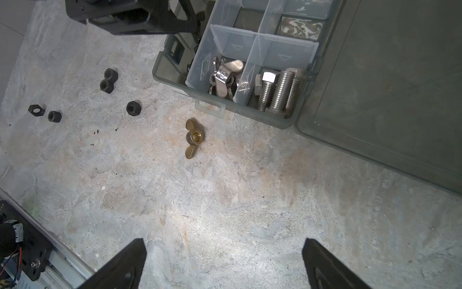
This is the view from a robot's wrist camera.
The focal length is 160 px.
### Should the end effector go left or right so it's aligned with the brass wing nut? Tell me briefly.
The brass wing nut? left.

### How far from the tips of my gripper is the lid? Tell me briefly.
Estimated at 23.4 cm.

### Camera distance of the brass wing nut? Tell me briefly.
Depth: 24.7 cm.

